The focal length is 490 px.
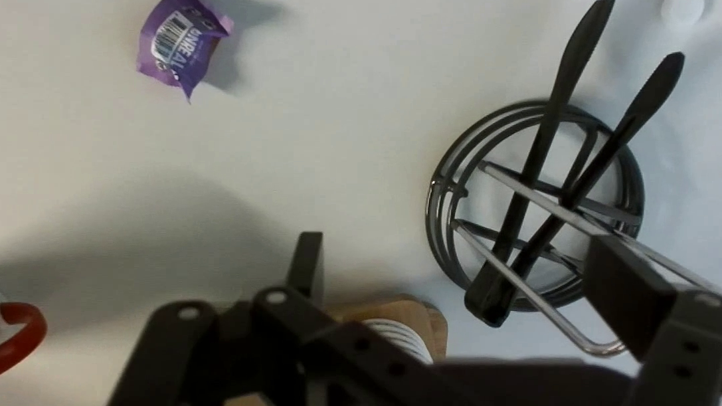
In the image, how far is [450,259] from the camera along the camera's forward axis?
1.224 feet

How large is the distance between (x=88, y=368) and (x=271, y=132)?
229 millimetres

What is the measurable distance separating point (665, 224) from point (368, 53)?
0.944 feet

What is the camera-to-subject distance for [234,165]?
0.341 m

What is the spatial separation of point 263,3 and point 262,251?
172 mm

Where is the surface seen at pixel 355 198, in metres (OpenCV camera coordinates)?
(-0.004, -0.003, 0.361)

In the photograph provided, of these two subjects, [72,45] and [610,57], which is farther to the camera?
[610,57]

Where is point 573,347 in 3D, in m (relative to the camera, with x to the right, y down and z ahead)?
(0.188, 0.129, 0.433)

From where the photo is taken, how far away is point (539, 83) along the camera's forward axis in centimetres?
35.6

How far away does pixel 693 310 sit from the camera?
0.111 m

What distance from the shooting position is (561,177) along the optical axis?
38.1 cm

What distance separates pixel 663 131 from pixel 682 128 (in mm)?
16

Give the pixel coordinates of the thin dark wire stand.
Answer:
(633, 182)

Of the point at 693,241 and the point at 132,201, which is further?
the point at 693,241

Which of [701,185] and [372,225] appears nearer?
[372,225]

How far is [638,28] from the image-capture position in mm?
354

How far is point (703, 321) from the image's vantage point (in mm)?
107

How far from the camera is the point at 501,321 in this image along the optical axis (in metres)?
0.308
